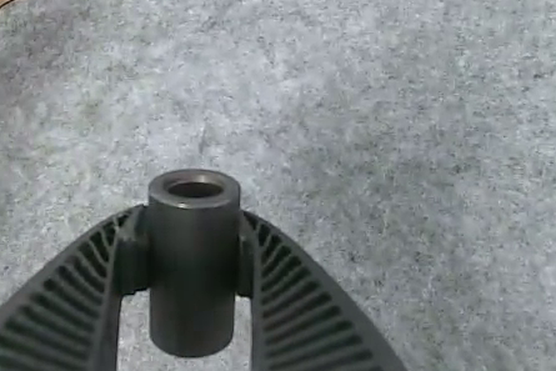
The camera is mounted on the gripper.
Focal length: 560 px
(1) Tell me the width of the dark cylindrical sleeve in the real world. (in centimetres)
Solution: 1.9 centimeters
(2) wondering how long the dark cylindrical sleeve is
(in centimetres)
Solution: 4.3 centimeters
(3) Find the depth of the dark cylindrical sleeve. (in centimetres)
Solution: 12.0 centimeters
